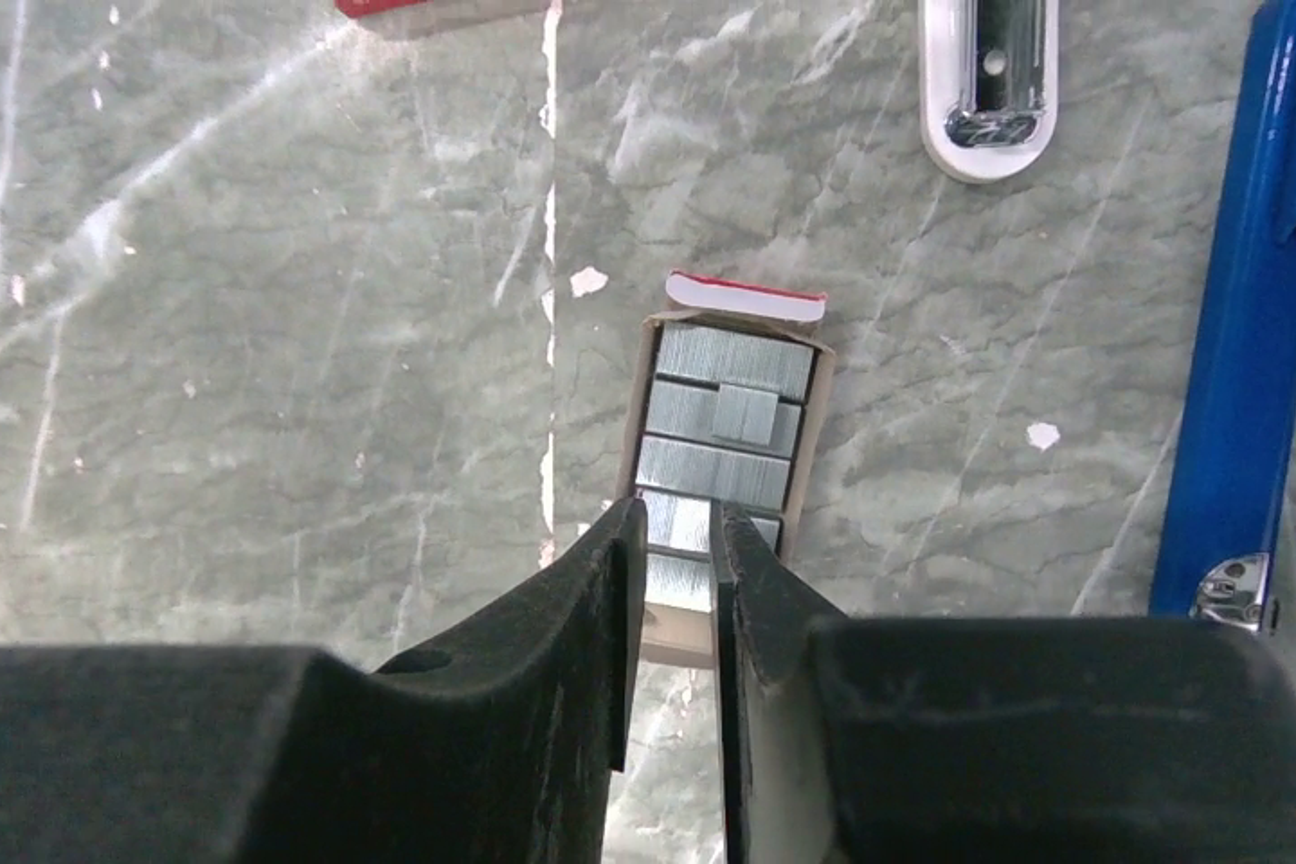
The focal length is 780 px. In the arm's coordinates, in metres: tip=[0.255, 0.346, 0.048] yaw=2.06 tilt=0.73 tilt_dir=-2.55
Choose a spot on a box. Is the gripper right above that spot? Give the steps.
Box: at (738, 368)
Where the gripper would land: (696, 488)
Offset right in the picture ~ 0.010 m
Offset up in the picture ~ 0.027 m
Picture right, in the arm's axes = (cos(yaw), sin(yaw)) = (cos(2.06), sin(2.06)) = (-0.470, 0.883)
Picture up, in the arm's axes = (-sin(yaw), cos(yaw)) = (-0.883, -0.470)
Move = offset right * picture right + offset up * picture up = 0.010 * (-0.470, 0.883) + 0.027 * (-0.883, -0.470) = (-0.029, -0.004) m
New position = tip + move = (0.255, 0.346) + (-0.029, -0.004) = (0.226, 0.342) m
Distance to move = sqrt((-0.029)**2 + (-0.004)**2) = 0.029 m
Lined up (within 0.02 m)? 0.029 >= 0.02, so no
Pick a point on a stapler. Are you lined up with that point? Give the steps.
Stapler: at (1284, 557)
Where the gripper would land: (696, 488)
Offset right in the picture ~ 0.123 m
Offset up in the picture ~ -0.009 m
Picture right, in the arm's axes = (cos(yaw), sin(yaw)) = (cos(2.06), sin(2.06)) = (-0.470, 0.883)
Picture up, in the arm's axes = (-sin(yaw), cos(yaw)) = (-0.883, -0.470)
Move = offset right * picture right + offset up * picture up = 0.123 * (-0.470, 0.883) + (-0.009) * (-0.883, -0.470) = (-0.050, 0.113) m
New position = tip + move = (0.255, 0.346) + (-0.050, 0.113) = (0.205, 0.459) m
Distance to move = sqrt((-0.050)**2 + 0.113**2) = 0.124 m
Lined up (within 0.02 m)? 0.124 >= 0.02, so no
